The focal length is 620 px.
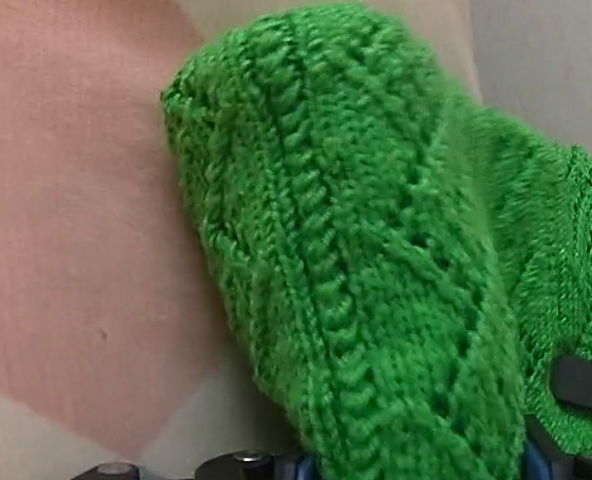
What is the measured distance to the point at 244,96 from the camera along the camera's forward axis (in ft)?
0.39

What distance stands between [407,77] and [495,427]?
71 millimetres

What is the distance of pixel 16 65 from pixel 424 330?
10.0 centimetres

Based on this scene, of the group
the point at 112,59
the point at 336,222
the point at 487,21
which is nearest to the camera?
the point at 336,222

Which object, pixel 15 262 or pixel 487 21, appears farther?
pixel 487 21

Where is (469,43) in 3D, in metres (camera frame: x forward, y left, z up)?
(0.280, -0.079, 0.095)

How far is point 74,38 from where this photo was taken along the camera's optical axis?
5.21 inches

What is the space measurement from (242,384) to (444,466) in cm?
5.9

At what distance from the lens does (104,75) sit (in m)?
0.14

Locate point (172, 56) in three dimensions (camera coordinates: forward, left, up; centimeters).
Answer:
(15.3, 3.3, 4.6)

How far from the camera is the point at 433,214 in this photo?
0.11 meters

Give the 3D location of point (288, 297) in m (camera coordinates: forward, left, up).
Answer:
(0.112, 0.002, -0.010)

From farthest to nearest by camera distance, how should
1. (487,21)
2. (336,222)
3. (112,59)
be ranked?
(487,21) > (112,59) > (336,222)

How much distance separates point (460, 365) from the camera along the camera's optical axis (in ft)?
0.35

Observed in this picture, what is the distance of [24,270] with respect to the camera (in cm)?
11.3

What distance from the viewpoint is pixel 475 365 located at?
10.6 centimetres

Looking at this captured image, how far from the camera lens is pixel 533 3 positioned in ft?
3.47

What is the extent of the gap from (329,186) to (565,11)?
3.601 feet

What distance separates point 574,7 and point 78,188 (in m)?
1.11

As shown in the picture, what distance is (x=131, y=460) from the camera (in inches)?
4.64

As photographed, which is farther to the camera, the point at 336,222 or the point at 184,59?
the point at 184,59

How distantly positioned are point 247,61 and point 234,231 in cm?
3.4

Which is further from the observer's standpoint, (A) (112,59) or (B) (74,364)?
(A) (112,59)
